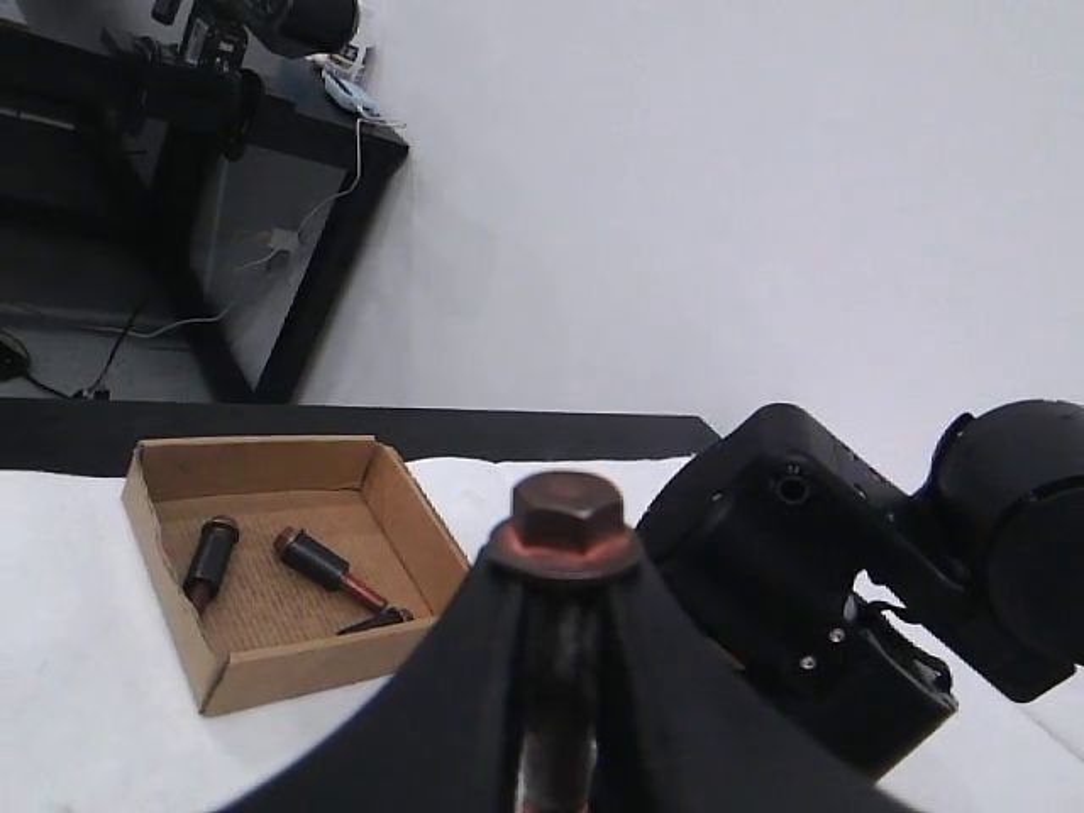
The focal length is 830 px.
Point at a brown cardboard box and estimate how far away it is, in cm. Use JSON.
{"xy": [351, 508], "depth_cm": 55.2}
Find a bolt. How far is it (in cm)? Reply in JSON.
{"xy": [573, 517], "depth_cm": 10.5}
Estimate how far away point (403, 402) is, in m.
1.303
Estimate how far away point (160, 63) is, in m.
1.113
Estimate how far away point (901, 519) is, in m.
0.253
